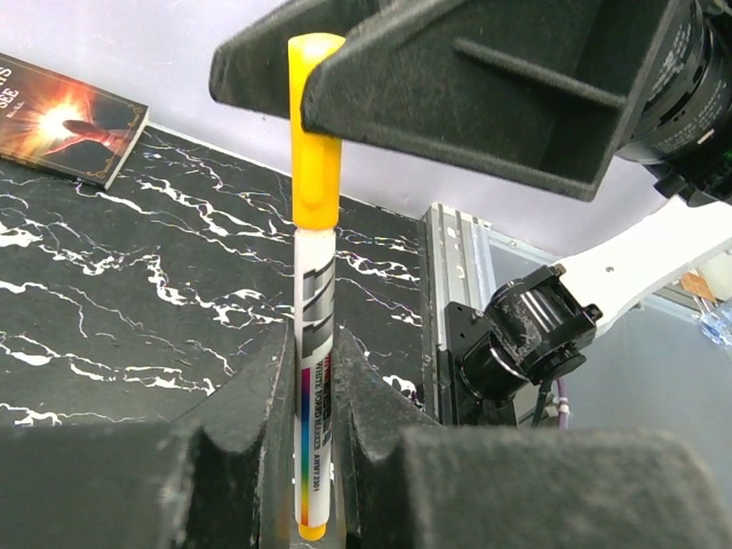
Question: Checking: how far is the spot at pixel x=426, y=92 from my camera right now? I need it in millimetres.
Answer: 99 millimetres

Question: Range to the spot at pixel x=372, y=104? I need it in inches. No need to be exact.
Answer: 4 inches

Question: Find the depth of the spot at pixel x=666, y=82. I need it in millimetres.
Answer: 177 millimetres

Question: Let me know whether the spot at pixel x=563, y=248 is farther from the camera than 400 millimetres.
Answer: Yes

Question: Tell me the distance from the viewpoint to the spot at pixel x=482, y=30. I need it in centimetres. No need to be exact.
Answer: 10 centimetres

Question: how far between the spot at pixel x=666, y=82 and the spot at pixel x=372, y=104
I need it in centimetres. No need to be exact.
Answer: 14 centimetres

